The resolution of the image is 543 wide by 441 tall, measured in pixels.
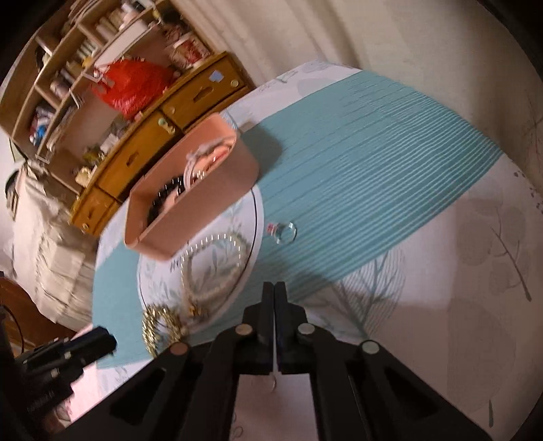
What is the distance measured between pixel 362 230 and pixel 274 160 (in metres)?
0.118

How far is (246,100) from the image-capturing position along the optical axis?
0.318 metres

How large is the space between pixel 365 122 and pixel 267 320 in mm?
201

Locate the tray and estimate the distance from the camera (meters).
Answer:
(200, 210), 0.193 meters

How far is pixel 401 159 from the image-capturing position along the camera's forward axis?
0.463 feet

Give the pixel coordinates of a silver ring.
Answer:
[285, 232]

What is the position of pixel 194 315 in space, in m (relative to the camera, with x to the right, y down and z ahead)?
(-0.071, 0.075, 0.168)

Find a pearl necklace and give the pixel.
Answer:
[207,271]

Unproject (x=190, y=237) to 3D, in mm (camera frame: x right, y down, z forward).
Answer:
(-89, 5, 212)

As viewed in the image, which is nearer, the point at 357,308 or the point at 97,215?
the point at 357,308

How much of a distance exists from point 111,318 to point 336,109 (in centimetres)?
44.1

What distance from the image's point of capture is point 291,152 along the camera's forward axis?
0.658ft

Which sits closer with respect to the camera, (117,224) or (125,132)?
(117,224)

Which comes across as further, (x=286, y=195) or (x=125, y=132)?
(x=125, y=132)

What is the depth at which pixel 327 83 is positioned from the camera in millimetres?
236

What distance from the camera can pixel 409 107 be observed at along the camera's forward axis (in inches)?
6.19

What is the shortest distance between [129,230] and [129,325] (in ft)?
0.424

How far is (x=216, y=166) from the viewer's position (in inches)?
6.56

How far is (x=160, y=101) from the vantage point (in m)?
0.607

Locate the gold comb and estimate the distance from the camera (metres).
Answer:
(159, 322), 0.186 metres

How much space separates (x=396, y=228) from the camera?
0.124m
